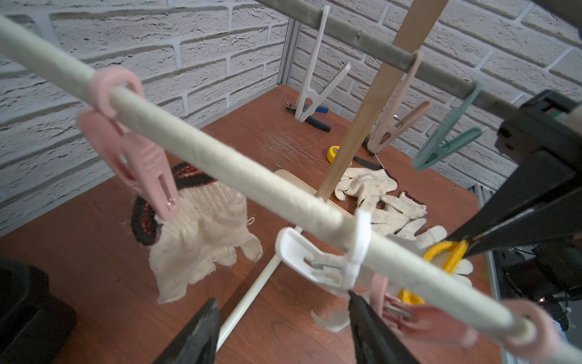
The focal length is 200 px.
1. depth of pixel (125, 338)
approx. 24.0cm
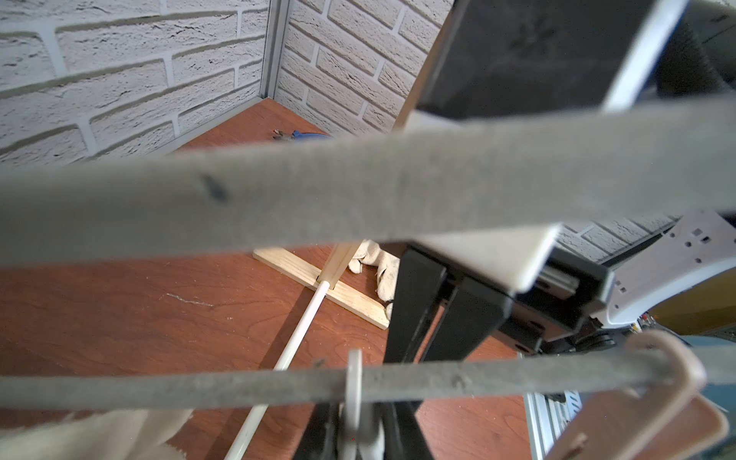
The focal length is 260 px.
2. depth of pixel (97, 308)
approx. 27.5cm
